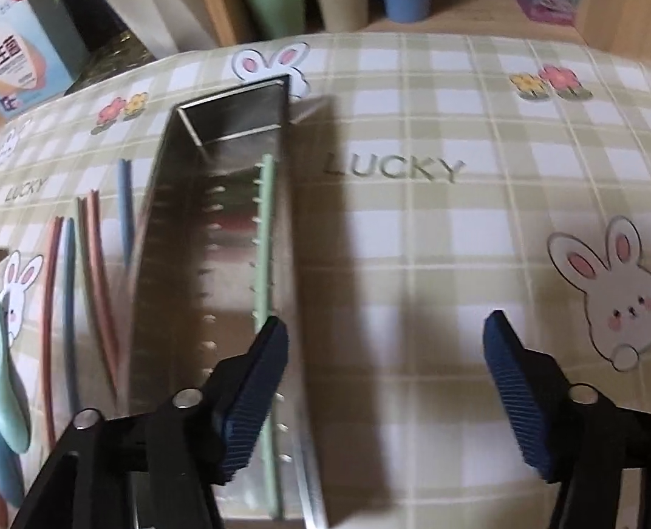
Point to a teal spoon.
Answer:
[8, 405]

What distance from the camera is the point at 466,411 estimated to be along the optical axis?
16.1cm

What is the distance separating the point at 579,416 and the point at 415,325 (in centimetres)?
12.5

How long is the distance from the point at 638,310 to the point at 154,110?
0.433m

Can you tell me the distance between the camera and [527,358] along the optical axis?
8.3cm

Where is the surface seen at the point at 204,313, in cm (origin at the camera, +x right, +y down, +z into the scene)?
(-7.2, 2.9, 21.4)

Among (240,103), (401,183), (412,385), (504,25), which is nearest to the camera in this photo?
(412,385)

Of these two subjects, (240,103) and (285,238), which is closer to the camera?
(285,238)

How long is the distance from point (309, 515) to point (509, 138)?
258 millimetres

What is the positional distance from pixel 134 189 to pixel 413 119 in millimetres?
229

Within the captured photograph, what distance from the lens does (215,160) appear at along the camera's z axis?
10.72 inches

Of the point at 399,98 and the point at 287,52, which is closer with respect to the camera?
the point at 399,98

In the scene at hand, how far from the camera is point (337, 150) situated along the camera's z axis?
253mm

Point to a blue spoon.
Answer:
(0, 466)

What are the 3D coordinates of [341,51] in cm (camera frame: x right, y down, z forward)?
(1.0, -19.5, 30.8)

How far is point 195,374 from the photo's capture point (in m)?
0.197

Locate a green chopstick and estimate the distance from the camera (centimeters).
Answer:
(266,242), 22.0 centimeters

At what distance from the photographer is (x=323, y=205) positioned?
23.2 cm

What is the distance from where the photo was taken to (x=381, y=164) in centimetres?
24.0

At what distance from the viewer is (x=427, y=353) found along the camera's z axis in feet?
0.584
